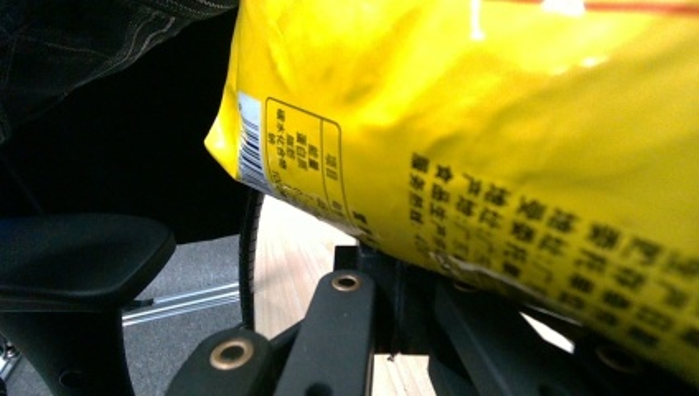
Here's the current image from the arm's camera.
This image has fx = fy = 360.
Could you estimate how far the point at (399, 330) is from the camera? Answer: 87 mm
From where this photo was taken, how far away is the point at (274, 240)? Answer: 333 mm
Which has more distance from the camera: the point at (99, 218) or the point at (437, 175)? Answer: the point at (99, 218)
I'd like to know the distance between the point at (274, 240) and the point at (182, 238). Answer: 916 mm
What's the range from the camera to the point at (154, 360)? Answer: 990 mm
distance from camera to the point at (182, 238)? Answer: 1123 mm
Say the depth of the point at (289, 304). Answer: 264 mm
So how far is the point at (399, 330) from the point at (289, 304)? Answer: 191 mm
